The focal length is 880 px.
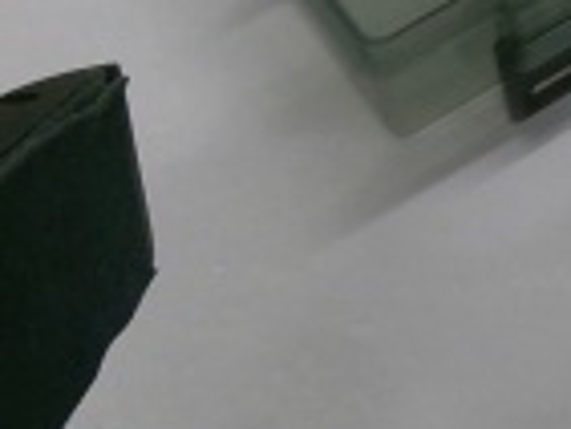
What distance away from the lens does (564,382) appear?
6.70 inches

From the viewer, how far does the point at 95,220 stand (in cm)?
9.1

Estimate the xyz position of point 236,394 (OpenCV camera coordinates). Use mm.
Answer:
(-9, 37, 186)

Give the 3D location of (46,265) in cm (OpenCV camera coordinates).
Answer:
(-2.1, 0.4, 8.4)

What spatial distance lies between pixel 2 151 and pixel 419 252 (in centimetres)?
12.1

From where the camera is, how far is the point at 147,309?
0.653ft

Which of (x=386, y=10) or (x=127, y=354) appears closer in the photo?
(x=127, y=354)

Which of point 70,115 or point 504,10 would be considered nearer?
point 70,115

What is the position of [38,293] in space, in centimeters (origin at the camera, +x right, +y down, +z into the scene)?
(-2.1, 0.7, 8.3)

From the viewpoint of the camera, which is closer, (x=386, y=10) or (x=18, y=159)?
(x=18, y=159)

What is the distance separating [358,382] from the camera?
0.181 meters

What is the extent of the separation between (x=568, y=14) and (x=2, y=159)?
0.131m

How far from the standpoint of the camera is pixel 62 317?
0.087 m

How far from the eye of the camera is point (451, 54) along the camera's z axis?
6.99 inches

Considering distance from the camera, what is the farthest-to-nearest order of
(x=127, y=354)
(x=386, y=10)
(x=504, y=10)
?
(x=386, y=10), (x=127, y=354), (x=504, y=10)

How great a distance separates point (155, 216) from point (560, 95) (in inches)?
3.76

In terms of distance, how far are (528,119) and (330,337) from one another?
0.067m

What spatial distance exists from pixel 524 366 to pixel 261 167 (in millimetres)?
76

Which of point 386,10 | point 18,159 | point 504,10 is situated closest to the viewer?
point 18,159

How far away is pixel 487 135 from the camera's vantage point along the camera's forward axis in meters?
0.198

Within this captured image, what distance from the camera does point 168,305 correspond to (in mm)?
199

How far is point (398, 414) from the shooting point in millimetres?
176

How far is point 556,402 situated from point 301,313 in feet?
0.185
